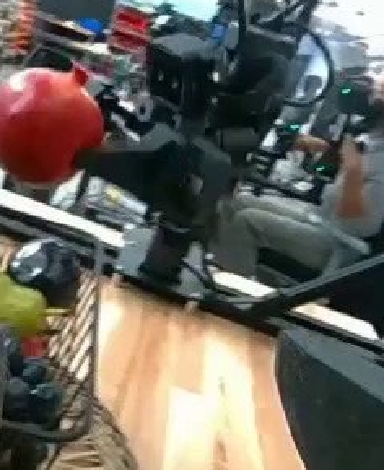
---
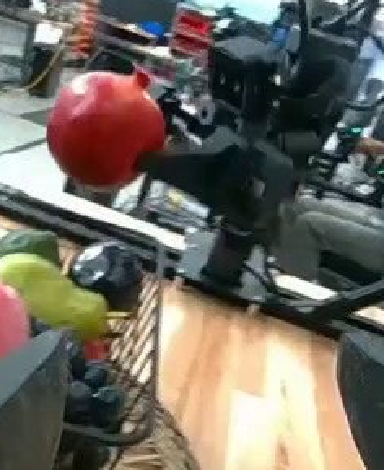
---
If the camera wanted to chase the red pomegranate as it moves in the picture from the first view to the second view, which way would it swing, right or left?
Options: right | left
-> right
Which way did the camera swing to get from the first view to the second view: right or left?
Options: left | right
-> left
